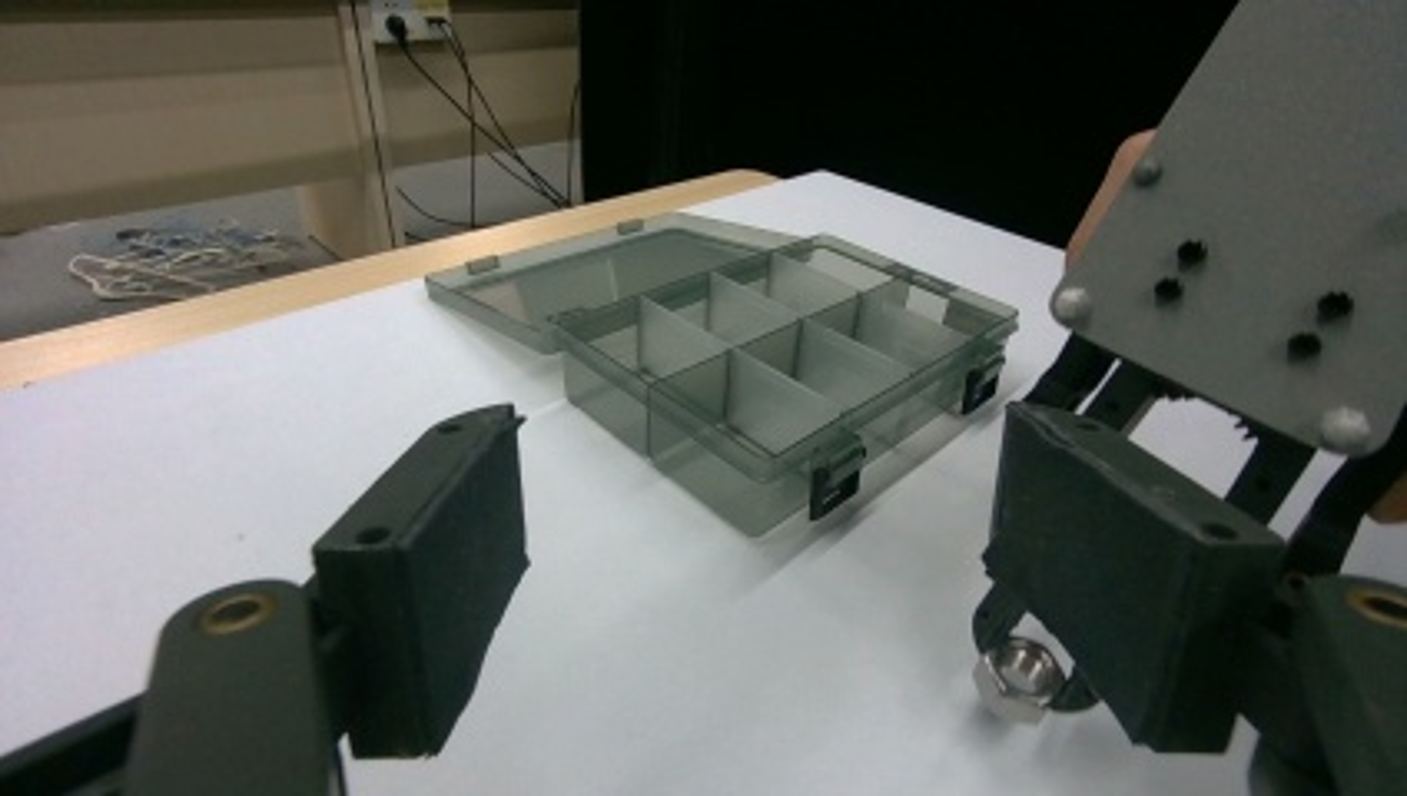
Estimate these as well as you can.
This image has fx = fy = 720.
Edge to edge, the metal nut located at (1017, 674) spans 2.4 cm.
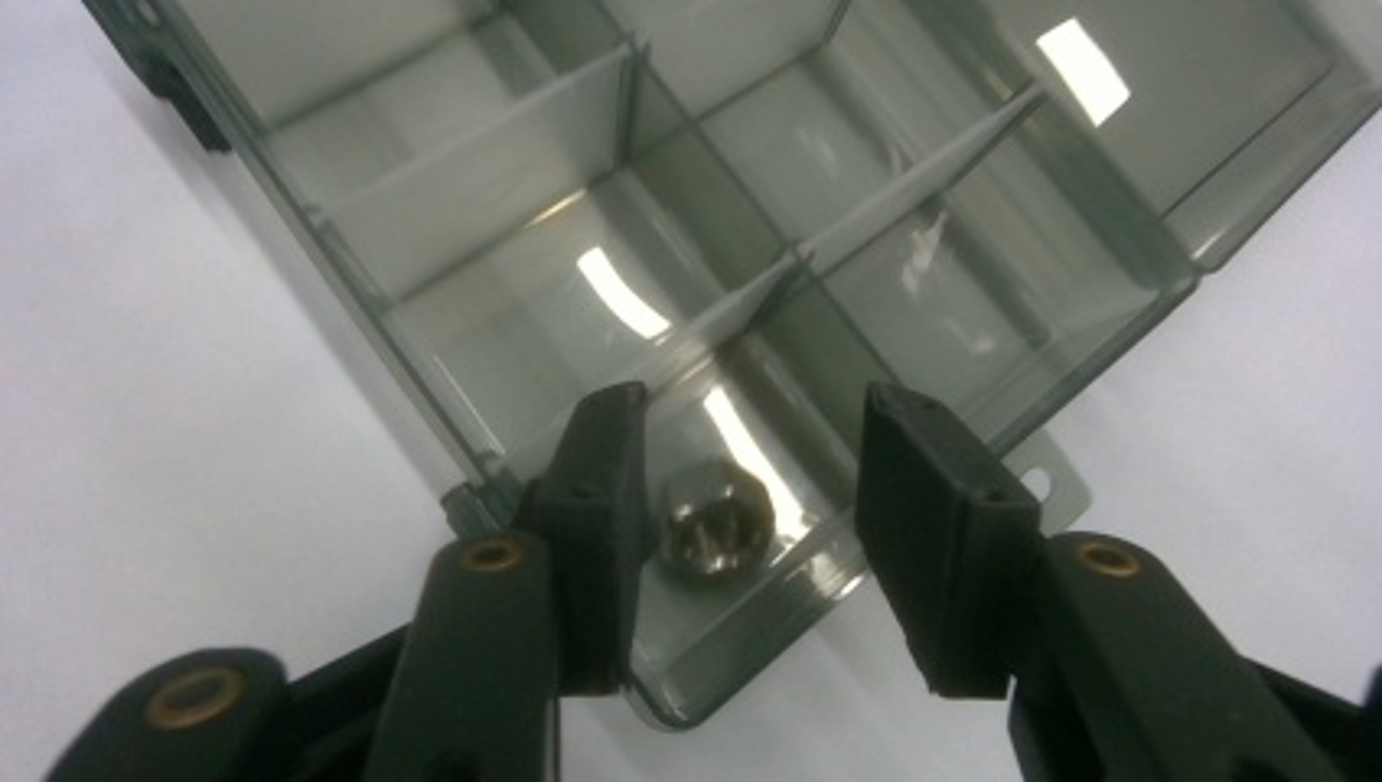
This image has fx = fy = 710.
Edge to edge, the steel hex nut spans 2.1 cm.
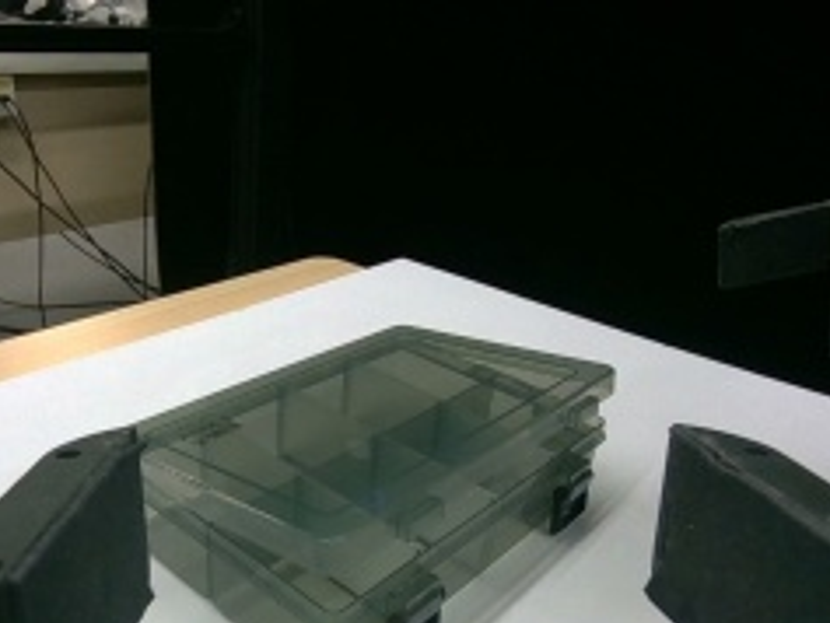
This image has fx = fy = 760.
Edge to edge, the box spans 20.5 cm.
